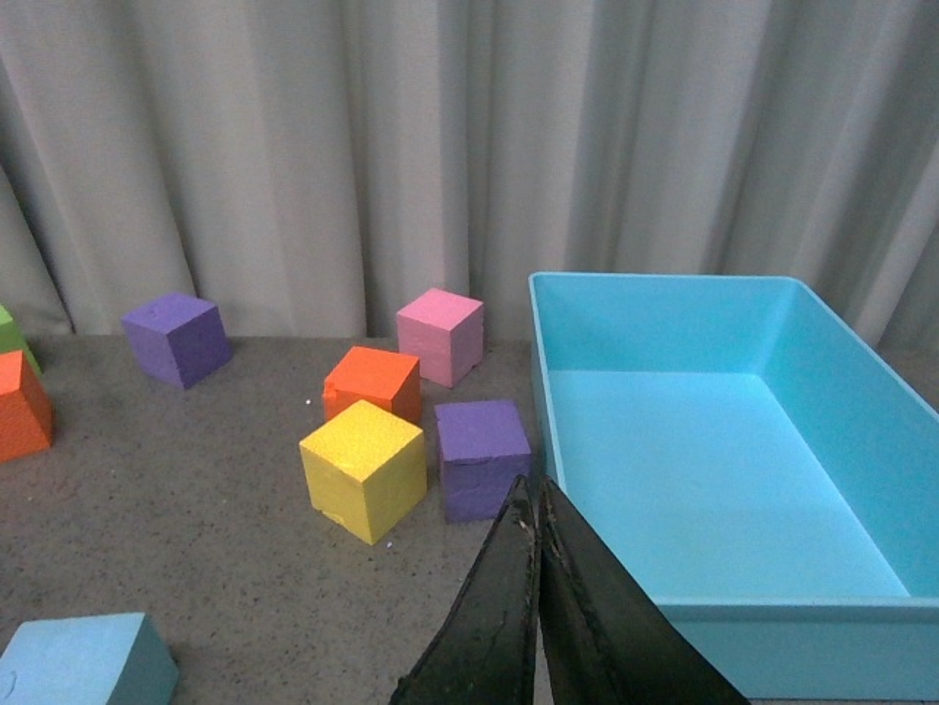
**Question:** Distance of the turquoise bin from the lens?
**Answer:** about 476 mm

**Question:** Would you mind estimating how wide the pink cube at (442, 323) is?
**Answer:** about 82 mm

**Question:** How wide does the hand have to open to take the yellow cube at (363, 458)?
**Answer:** about 88 mm

